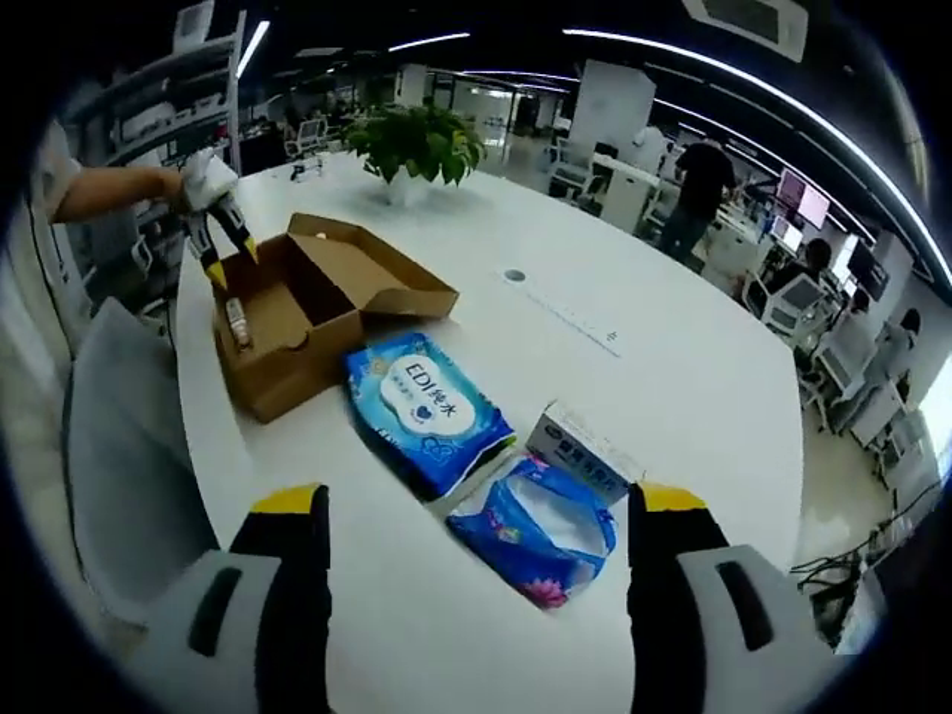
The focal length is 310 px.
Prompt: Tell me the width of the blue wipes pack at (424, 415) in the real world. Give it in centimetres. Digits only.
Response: 12.5

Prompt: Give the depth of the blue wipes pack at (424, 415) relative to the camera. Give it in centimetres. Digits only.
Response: 29.7

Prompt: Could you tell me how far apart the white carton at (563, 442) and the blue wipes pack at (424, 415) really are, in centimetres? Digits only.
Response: 13.6

